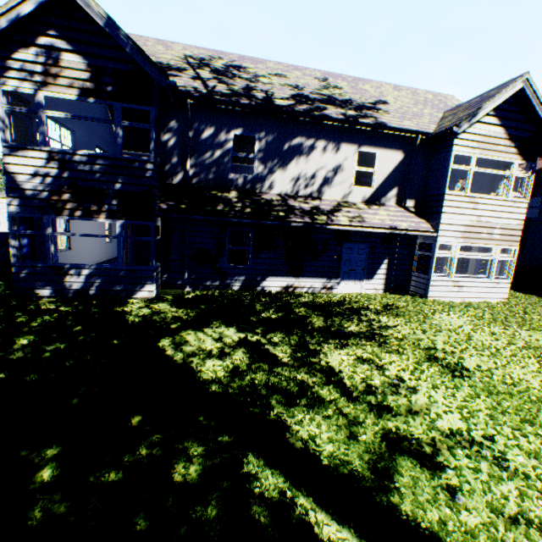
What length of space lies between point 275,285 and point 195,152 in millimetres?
5929

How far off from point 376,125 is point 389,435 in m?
10.5

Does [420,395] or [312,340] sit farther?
[312,340]

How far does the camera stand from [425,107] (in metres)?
13.6

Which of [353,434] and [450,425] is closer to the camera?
[353,434]

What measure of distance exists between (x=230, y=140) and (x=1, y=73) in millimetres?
6559

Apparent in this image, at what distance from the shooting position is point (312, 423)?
4.45 meters

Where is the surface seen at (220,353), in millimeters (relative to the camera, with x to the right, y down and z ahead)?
(-1163, 1905, 6254)

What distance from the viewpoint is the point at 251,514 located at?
3076mm

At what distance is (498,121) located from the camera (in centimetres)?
1067

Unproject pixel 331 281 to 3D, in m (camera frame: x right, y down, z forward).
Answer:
(2.63, 0.46, 11.77)

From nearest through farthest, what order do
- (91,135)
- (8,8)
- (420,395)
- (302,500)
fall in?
(302,500) → (420,395) → (8,8) → (91,135)

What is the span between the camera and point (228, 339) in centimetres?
696

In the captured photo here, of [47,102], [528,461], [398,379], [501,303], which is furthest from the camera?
[501,303]

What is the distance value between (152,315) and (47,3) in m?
8.72

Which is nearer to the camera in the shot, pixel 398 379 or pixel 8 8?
pixel 398 379

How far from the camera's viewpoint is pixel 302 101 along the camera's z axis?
10.9 metres

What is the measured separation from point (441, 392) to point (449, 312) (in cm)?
579

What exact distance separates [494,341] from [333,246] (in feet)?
20.4

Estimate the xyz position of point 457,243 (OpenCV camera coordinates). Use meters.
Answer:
(7.77, -1.15, 11.28)

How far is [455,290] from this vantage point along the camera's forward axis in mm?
11680

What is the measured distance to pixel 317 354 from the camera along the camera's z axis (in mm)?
6645

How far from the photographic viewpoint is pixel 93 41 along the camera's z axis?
7.83m
